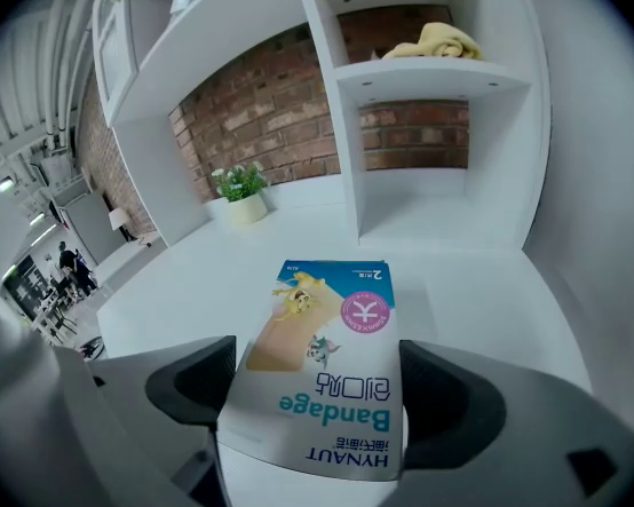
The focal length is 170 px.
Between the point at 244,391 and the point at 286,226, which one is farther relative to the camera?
the point at 286,226

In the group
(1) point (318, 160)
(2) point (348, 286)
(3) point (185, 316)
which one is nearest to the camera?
(2) point (348, 286)

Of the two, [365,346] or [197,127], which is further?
[197,127]

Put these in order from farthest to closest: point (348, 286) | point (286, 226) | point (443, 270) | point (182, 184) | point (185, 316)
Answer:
point (182, 184), point (286, 226), point (185, 316), point (443, 270), point (348, 286)

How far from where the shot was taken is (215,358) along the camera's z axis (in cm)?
6.5

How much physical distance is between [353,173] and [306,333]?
0.22 meters

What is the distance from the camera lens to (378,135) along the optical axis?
41.9cm

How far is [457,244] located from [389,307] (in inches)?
8.80

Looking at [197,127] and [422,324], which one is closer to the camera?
[422,324]

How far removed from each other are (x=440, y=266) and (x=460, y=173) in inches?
12.13

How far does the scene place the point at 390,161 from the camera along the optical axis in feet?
1.47

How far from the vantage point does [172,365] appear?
44 mm

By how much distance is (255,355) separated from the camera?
87 mm

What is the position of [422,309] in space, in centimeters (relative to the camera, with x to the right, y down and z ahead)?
(11.7, 6.2, 16.8)

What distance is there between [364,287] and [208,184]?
0.88 metres

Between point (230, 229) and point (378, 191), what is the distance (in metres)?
0.46

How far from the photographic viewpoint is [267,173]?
1.958 ft

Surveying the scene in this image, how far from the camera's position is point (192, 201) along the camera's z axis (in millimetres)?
640

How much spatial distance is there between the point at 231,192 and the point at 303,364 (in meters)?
0.54

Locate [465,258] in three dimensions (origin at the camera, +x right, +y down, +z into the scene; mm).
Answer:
(217, 6, 207)

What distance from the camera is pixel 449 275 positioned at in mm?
193

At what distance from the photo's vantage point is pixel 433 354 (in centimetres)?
6.3

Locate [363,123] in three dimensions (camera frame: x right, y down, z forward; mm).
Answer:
(130, -366, 410)
